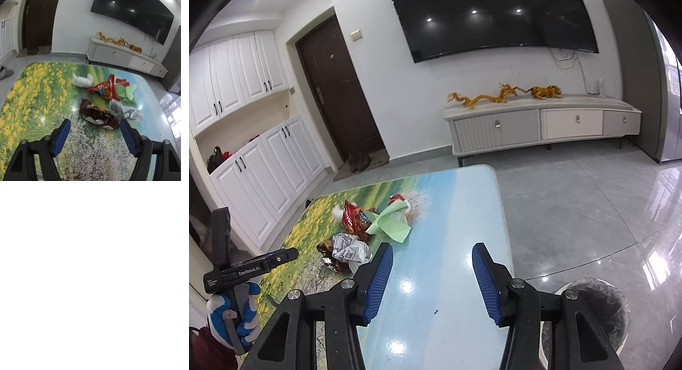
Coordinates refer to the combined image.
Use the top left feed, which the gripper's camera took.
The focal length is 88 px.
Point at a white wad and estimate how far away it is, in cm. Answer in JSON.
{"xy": [82, 82], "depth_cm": 24.5}
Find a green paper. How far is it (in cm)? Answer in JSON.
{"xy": [128, 91], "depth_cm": 24.7}
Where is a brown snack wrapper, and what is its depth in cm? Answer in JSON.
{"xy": [98, 114], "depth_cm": 18.8}
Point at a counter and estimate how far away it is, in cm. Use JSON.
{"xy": [25, 109], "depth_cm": 16.9}
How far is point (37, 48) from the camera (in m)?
1.27
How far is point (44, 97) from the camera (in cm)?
20.9
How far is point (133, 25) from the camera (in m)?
0.96
